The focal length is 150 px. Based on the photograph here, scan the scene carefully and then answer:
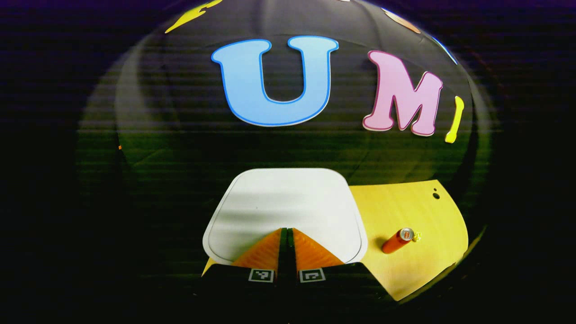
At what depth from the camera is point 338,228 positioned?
149mm

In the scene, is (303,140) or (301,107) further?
(303,140)

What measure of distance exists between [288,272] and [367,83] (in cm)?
45.4

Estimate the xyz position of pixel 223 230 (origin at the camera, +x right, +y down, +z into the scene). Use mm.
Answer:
(-79, 91, 146)

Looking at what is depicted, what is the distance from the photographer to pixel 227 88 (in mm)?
301

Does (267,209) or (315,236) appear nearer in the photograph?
(315,236)

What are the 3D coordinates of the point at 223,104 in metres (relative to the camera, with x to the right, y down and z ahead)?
(-0.176, -0.189, 0.333)

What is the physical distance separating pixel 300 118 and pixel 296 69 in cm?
15.5

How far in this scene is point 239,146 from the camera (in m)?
0.433

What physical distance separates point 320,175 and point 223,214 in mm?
179

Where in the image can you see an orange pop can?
[398, 241]

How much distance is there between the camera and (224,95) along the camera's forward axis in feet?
1.034

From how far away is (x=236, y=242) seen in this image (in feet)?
0.433

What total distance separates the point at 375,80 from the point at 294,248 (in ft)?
1.482

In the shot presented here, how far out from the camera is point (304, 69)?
0.280 m

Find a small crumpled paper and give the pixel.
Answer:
(417, 236)

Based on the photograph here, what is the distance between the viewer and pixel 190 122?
1.166ft

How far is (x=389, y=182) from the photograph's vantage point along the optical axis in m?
0.565

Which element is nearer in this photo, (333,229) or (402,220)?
(333,229)
